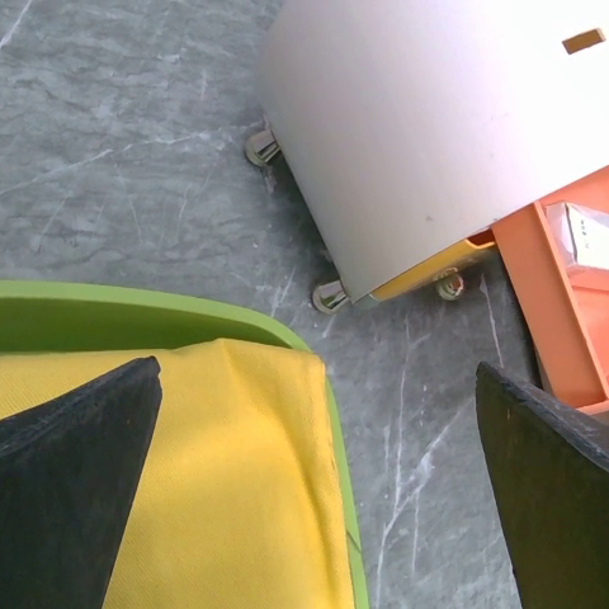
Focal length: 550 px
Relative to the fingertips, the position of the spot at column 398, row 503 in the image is lower.
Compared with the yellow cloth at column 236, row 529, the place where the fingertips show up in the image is higher.
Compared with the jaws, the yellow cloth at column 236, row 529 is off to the left.
